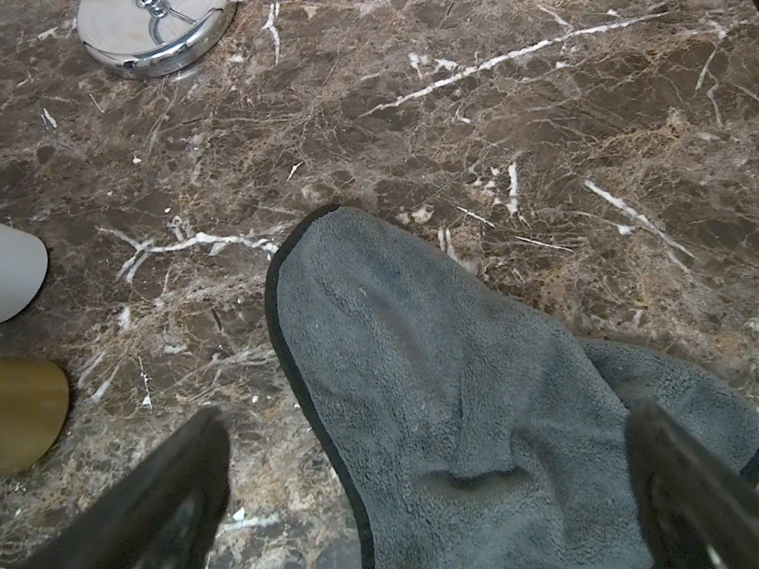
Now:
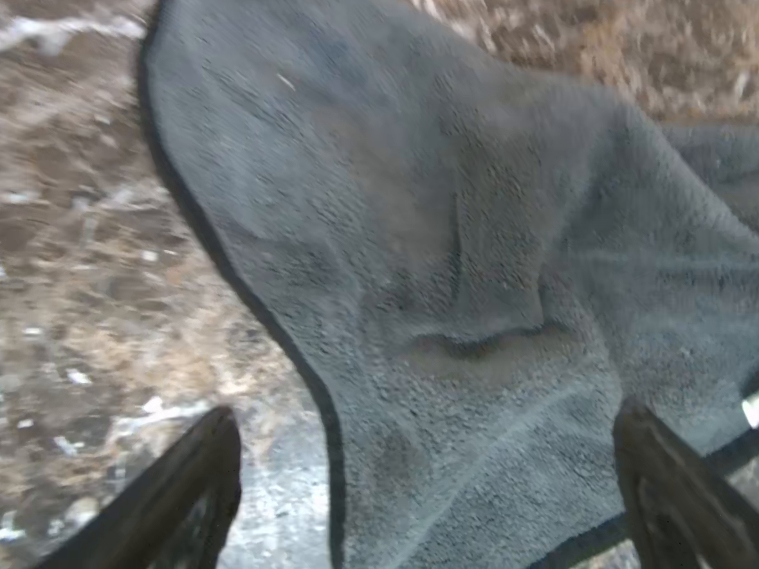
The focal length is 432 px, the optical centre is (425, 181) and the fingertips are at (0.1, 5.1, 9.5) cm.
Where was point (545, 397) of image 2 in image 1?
[511, 517]
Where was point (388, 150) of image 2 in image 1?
[421, 340]
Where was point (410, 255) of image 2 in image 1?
[431, 412]
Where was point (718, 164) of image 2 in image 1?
[620, 368]
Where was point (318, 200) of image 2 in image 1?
[377, 370]
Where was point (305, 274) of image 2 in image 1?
[361, 421]
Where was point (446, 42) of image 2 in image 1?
[460, 277]
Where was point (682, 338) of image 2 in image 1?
[606, 490]
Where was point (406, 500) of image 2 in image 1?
out of view
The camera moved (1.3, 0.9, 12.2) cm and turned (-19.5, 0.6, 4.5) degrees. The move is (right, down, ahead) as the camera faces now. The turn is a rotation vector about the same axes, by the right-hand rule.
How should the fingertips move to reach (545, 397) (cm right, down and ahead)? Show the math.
Match in image 1: (511, 517)
Lens distortion: small, but non-square pixels can throw off triangulation
Estimated depth ≈ 14.5 cm
Right of the camera ≈ 4.0 cm
Down from the camera ≈ 6.8 cm
From the fingertips = (right, down, depth) - fingertips = (4.0, 6.8, 14.5) - (0.1, 5.1, 9.5) = (3.9, 1.7, 5.0) cm
Would closing now pinch that exact spot? no
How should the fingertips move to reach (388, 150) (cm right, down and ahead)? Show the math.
Match in image 1: (421, 340)
Lens distortion: small, but non-square pixels can throw off triangulation
Estimated depth ≈ 17.0 cm
Right of the camera = (x - centre x) * depth / focal length = (388 - 425) * 17.0 / 432 = -1.5 cm
Down from the camera = (y - centre y) * depth / focal length = (150 - 181) * 17.0 / 432 = -1.2 cm
From the fingertips = (right, down, depth) - fingertips = (-1.5, -1.2, 17.0) - (0.1, 5.1, 9.5) = (-1.6, -6.3, 7.5) cm
Would closing now pinch that exact spot? no
